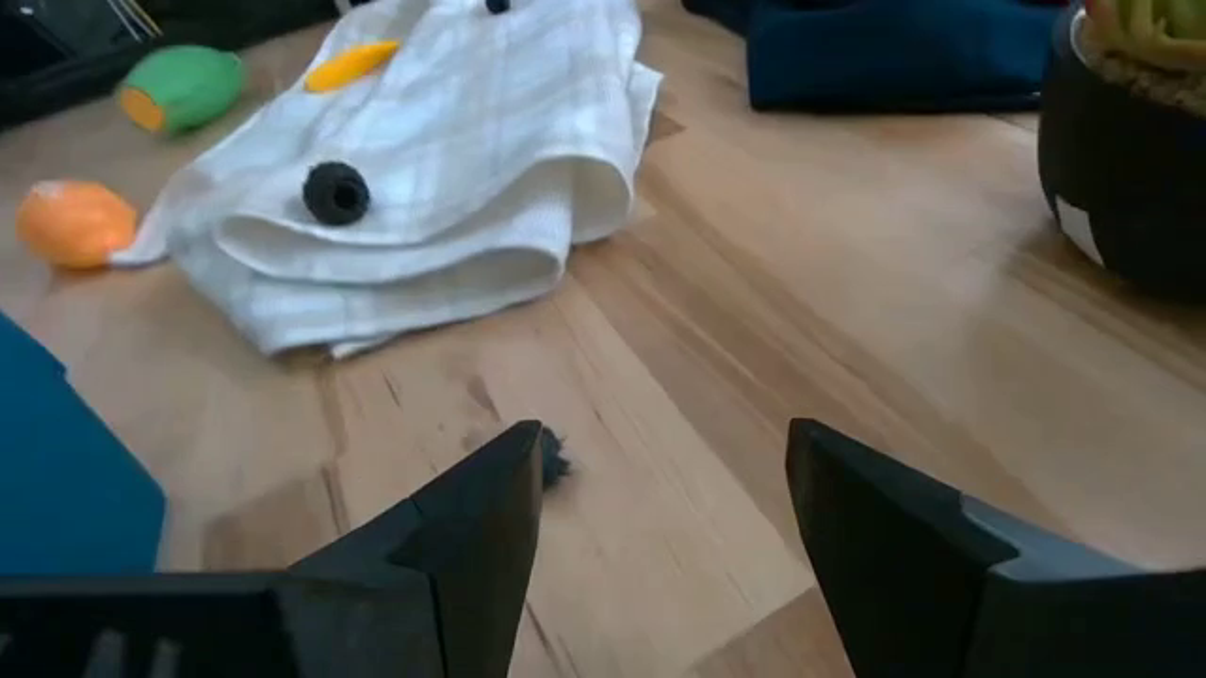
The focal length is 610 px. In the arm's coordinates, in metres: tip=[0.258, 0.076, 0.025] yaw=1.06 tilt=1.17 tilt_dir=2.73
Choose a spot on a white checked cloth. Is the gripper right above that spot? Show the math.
White checked cloth: at (492, 132)
Where the gripper would land: (704, 555)
Error right in the picture ~ -0.067 m
Error up in the picture ~ 0.185 m
Picture right, in the arm's axes = (cos(yaw), sin(yaw)) = (cos(1.06), sin(1.06)) = (0.489, 0.872)
Picture up, in the arm's axes = (-sin(yaw), cos(yaw)) = (-0.872, 0.489)
Move = error right * picture right + error up * picture up = -0.067 * (0.489, 0.872) + 0.185 * (-0.872, 0.489) = (-0.194, 0.032) m
New position = tip + move = (0.258, 0.076) + (-0.194, 0.032) = (0.064, 0.108) m
Distance to move = sqrt((-0.194)**2 + 0.032**2) = 0.197 m
Lined up (within 0.02 m)? 0.197 >= 0.02, so no
